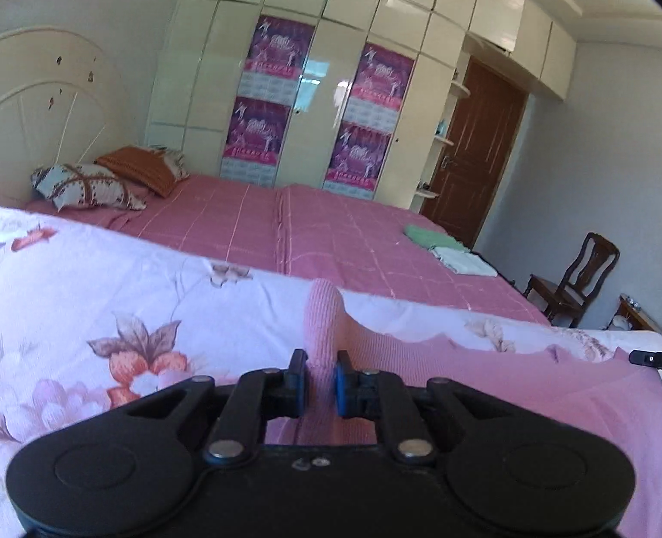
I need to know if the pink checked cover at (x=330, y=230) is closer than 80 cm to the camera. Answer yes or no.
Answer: No
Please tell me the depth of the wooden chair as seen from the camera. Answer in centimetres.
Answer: 210
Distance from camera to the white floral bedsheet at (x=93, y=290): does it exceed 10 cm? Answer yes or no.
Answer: Yes
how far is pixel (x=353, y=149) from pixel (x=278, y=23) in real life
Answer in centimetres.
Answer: 108
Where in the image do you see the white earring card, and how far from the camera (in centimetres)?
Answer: Can't see any white earring card
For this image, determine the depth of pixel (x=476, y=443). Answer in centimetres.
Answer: 6
